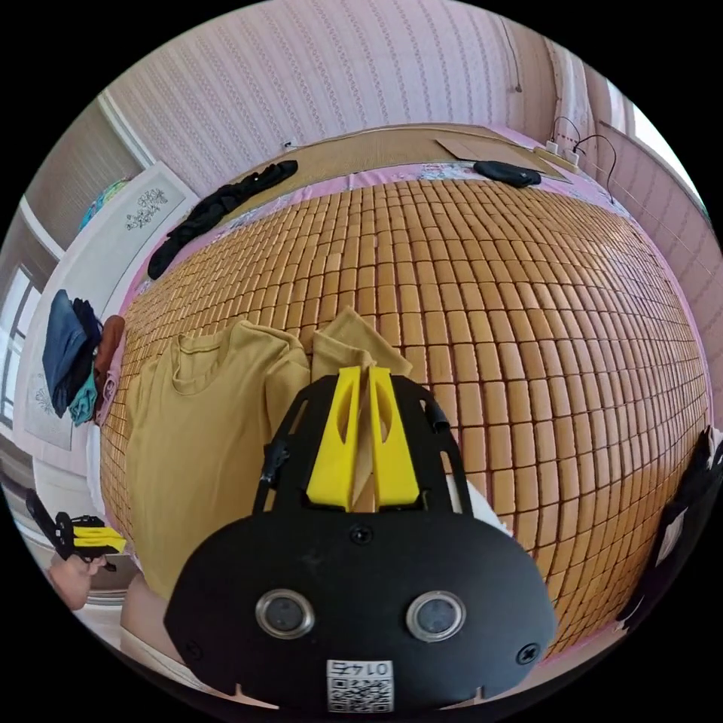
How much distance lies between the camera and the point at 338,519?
48 mm
